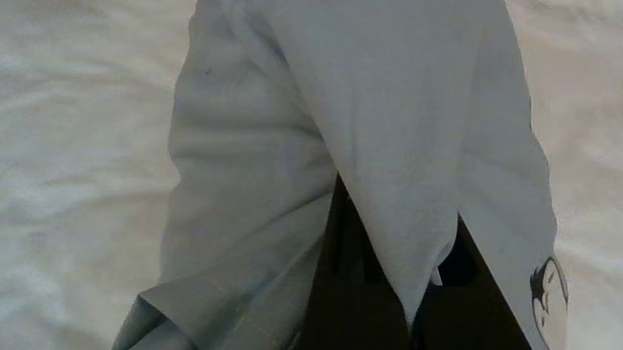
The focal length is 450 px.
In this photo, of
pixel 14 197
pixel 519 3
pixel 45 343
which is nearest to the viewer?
pixel 45 343

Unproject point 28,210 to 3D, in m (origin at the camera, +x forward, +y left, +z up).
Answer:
(0.418, 0.245, -0.031)

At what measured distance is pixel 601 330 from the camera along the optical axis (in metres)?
0.427

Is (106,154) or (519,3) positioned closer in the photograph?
(106,154)

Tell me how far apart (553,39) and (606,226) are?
439 mm

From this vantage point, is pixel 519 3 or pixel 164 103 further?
pixel 519 3

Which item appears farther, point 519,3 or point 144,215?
point 519,3

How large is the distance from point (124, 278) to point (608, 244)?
521mm

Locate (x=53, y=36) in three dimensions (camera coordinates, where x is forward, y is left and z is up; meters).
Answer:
(0.568, 0.307, 0.166)

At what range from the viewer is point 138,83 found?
544 millimetres

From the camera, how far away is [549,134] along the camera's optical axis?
24.54 inches

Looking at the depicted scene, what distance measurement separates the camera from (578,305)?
0.442 meters

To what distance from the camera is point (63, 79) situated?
526mm

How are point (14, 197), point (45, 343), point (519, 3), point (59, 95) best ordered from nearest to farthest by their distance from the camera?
point (45, 343) < point (14, 197) < point (59, 95) < point (519, 3)

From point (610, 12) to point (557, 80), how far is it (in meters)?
0.221

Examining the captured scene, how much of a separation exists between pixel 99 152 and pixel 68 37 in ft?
0.633

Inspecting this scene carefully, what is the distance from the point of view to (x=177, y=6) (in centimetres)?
65.1

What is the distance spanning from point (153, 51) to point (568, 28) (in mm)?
735

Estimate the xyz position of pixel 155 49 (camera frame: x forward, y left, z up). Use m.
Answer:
(0.588, 0.195, 0.159)

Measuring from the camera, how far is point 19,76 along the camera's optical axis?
517 millimetres

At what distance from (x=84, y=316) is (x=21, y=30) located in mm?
382

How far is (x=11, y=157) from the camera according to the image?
0.449 metres

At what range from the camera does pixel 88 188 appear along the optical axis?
44.2cm
